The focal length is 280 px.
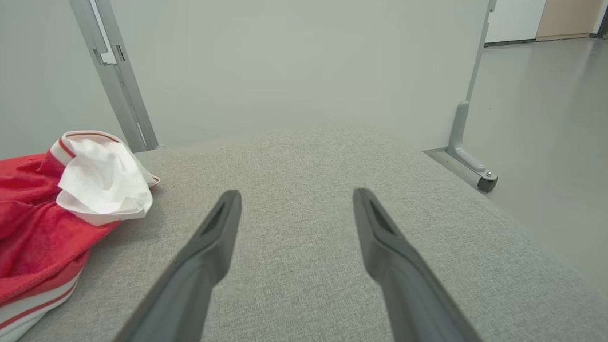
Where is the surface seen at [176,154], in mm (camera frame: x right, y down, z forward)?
(-201, -26, 429)

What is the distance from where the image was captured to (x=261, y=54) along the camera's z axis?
717 millimetres

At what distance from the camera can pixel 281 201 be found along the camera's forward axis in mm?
310

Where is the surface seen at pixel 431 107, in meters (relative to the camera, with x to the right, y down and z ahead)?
(0.419, -0.209, 0.947)

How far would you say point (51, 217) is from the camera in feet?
0.737

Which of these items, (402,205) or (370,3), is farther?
(370,3)

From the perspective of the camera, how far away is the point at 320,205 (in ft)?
0.994

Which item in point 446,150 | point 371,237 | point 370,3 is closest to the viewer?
point 371,237

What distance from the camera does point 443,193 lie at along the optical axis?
33.0 cm

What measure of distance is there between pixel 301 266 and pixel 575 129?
1.759 meters

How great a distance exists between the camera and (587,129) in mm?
1373

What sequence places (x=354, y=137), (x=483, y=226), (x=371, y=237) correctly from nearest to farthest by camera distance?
(x=371, y=237), (x=483, y=226), (x=354, y=137)

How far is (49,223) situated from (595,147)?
178.7cm

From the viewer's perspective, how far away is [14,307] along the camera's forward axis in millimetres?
176

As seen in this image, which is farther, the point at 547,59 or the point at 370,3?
the point at 547,59

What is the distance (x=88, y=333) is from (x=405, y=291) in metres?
0.233

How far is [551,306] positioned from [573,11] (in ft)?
14.598

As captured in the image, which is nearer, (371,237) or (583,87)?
(371,237)

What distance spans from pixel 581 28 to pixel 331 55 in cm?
423.7

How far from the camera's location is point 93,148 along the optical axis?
25.2cm

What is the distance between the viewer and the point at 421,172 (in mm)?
374

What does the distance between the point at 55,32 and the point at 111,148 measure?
0.537 m

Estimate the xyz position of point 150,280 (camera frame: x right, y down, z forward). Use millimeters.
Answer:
(-128, 91, 223)
